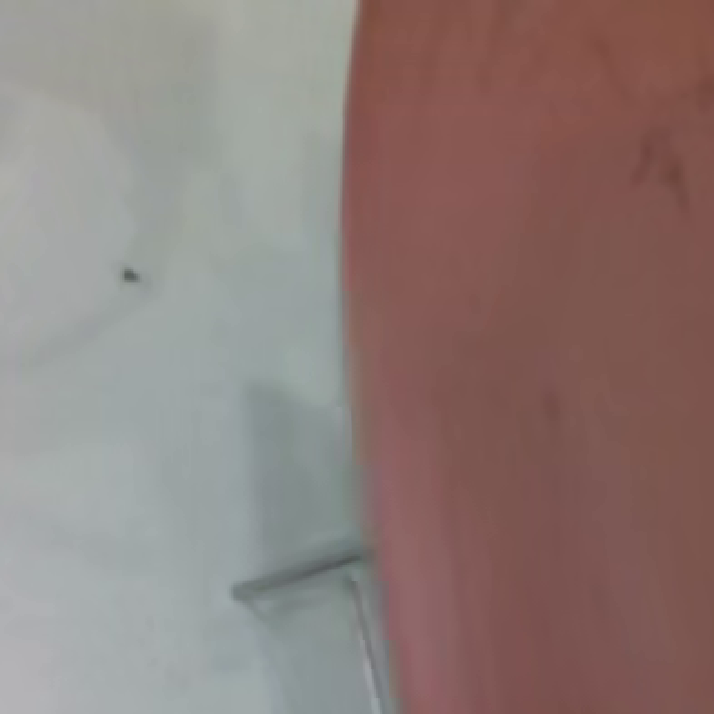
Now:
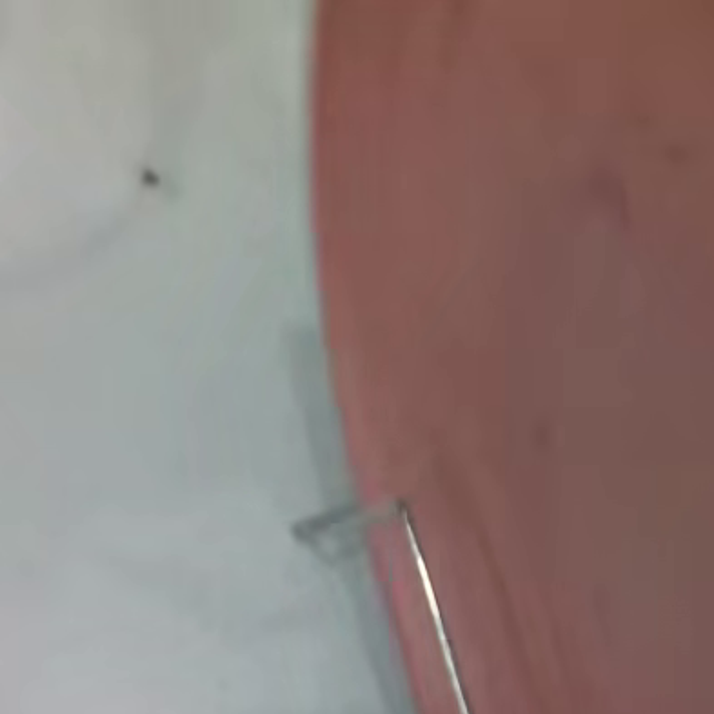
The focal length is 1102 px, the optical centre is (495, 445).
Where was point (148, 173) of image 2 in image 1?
[128, 272]
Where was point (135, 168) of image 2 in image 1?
[118, 267]
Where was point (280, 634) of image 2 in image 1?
[219, 684]
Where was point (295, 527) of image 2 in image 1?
[233, 588]
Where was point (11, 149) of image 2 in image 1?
[10, 243]
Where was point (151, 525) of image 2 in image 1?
[111, 582]
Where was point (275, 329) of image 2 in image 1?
[232, 414]
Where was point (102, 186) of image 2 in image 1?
[88, 280]
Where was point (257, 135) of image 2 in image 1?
[227, 244]
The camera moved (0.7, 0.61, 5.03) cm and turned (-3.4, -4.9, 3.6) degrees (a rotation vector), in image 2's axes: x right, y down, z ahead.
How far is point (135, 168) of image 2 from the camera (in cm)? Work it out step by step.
In image 1: (118, 267)
Lens distortion: small
With the camera's turn undone = (118, 267) rotated by (3.4, 4.9, -3.6) degrees = (205, 226)
Shift in x = 205 - 135 = 70 px
Pixels from centre = 205 - 495 = -290 px
Depth = (focal length * move right - pixels from centre * move ahead) / shift = (1102 * 0.7 - (-290) * 5.03) / 70 = (771.4 - (-1458.7)) / 70 = 2230.1 / 70 = 31.9 cm
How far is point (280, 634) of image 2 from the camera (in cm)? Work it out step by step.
In image 1: (219, 684)
Lens distortion: small
With the camera's turn undone = (219, 684) rotated by (3.4, 4.9, -3.6) degrees = (333, 626)
Shift in x = 333 - 280 = 53 px
Pixels from centre = 333 - 495 = -162 px
Depth = (focal length * move right - pixels from centre * move ahead) / shift = (1102 * 0.7 - (-162) * 5.03) / 53 = (771.4 - (-814.86)) / 53 = 1586.26 / 53 = 29.9 cm
